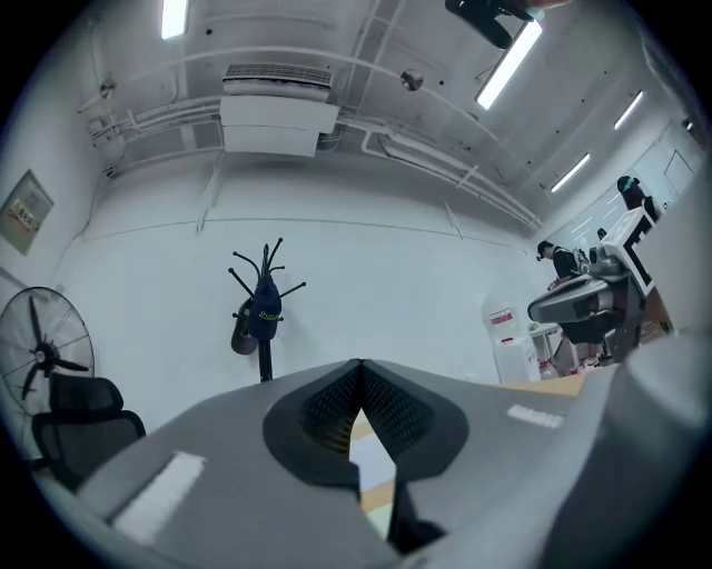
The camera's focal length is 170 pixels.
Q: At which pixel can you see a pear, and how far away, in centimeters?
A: I can't tell, because I don't see any pear.
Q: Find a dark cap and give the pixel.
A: <265, 309>
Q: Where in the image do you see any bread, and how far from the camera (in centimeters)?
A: The camera can't see the bread from here.
